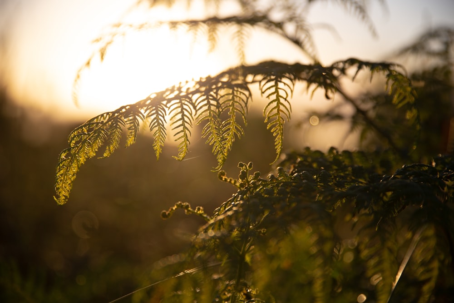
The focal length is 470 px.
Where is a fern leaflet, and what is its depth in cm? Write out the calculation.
Location: (277, 106)
Edge pixels: (275, 161), (278, 76)
Size in the image = sqrt((278 - 275)^2 + (161 - 76)^2) = 85 px
Physical size ≈ 7.5 cm
Distance = focal length * physical size / size in the image = 470 * 7.5 / 85 = 41.5 cm
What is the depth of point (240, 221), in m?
0.376
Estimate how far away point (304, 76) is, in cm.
50.0
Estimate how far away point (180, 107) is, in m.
0.408
